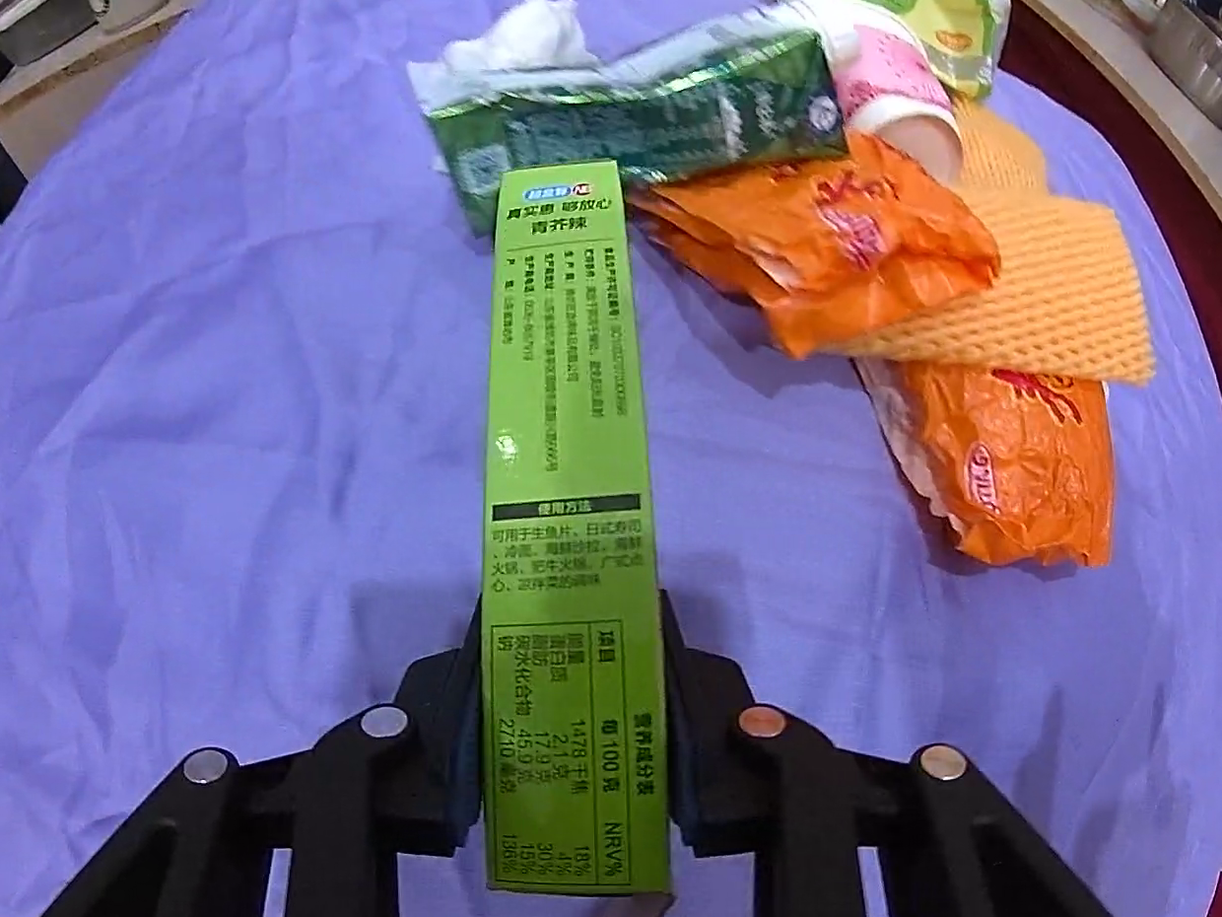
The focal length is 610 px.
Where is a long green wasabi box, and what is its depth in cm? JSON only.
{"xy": [572, 638], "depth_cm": 8.9}
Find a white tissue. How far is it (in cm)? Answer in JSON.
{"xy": [539, 33], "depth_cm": 18.6}
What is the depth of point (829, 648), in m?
0.141
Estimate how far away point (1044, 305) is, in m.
0.135
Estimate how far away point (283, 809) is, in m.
0.063
